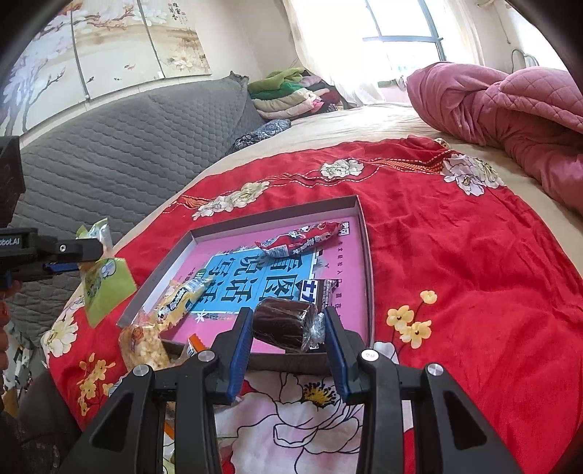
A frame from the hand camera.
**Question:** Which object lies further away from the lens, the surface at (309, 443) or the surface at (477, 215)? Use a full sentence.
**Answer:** In terms of distance to the camera, between the surface at (309, 443) and the surface at (477, 215) the larger belongs to the surface at (477, 215).

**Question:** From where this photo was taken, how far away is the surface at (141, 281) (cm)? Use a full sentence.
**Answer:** From the look of it, the surface at (141, 281) is 34.6cm from the camera.

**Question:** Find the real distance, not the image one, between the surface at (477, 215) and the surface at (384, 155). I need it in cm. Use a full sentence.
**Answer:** The straight-line distance between the surface at (477, 215) and the surface at (384, 155) is 26.2cm.

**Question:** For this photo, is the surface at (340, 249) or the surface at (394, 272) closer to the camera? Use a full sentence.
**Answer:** Out of the surface at (340, 249) and the surface at (394, 272), closest to the camera is the surface at (394, 272).

